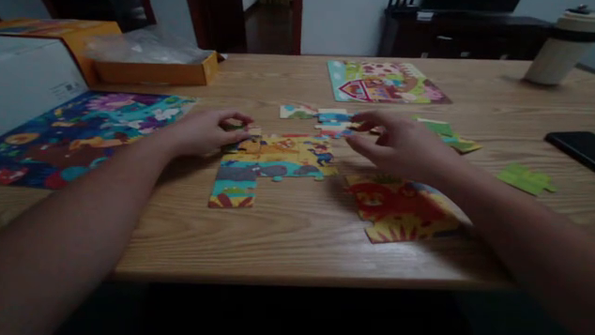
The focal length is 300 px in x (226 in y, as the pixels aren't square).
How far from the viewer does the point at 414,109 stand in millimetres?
544

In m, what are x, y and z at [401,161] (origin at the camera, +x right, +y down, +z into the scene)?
(0.103, -0.008, 0.296)

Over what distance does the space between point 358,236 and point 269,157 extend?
0.181m

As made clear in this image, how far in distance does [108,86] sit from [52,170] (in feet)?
1.130

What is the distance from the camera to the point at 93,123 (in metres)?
0.474

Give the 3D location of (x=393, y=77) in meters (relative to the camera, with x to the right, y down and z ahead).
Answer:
(0.233, -0.289, 0.688)

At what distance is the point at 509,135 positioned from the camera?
47.4cm

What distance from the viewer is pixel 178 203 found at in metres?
0.344

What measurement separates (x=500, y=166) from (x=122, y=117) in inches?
23.25

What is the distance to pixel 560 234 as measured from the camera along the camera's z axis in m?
0.253

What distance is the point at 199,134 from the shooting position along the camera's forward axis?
0.355 meters

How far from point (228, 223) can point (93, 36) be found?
1.902ft

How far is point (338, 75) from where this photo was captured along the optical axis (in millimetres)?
687

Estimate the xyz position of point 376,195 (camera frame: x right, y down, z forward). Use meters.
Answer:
(0.094, 0.042, 0.361)

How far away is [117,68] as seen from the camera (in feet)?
1.902

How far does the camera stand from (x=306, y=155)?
1.378ft

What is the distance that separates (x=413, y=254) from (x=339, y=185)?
12.4cm

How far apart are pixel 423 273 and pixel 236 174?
0.246 meters
